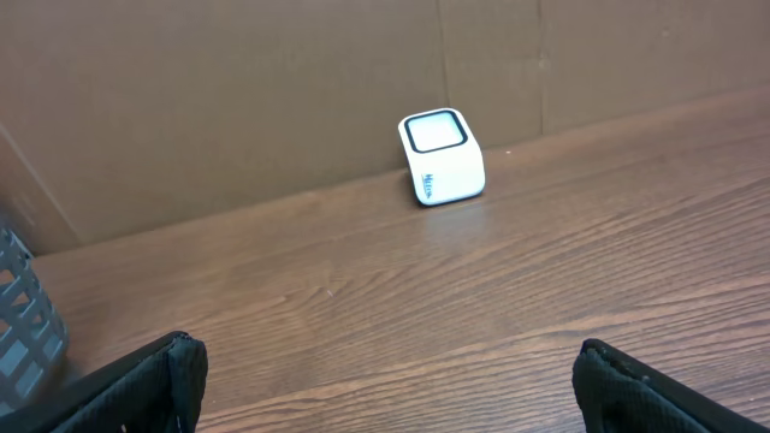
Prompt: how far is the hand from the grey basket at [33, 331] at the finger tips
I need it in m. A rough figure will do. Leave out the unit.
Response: 0.35

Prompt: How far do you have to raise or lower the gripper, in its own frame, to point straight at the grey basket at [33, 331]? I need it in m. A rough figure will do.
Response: 0.14 down

